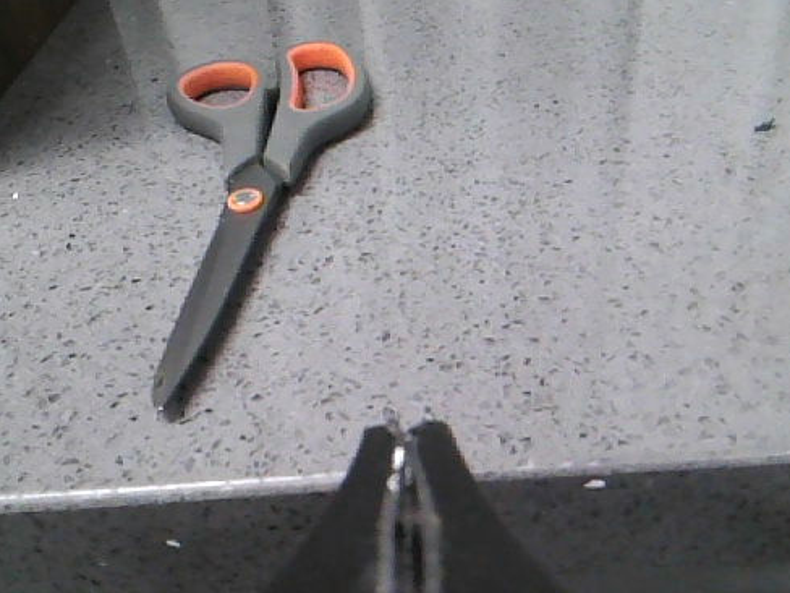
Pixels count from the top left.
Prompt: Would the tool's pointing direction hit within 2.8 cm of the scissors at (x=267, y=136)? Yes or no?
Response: No.

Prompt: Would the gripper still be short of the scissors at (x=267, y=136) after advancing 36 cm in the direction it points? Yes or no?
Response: No.

